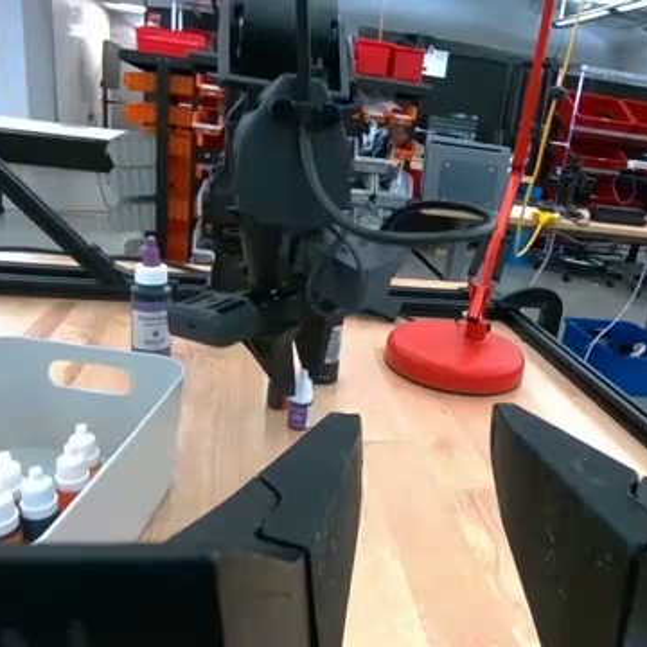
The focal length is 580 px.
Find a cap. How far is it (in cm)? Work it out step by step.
Pixel: (38, 493)
Endpoints: (38, 466), (38, 518)
Size in pixels = 518 - 466 = 52 px
Physical size ~ 2.7 cm
Distance from the camera = focal length * physical size / size in pixels = 580 * 2.7 / 52 = 30.1 cm
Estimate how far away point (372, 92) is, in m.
2.231
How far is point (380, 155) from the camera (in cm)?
228.2
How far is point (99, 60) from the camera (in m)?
4.839
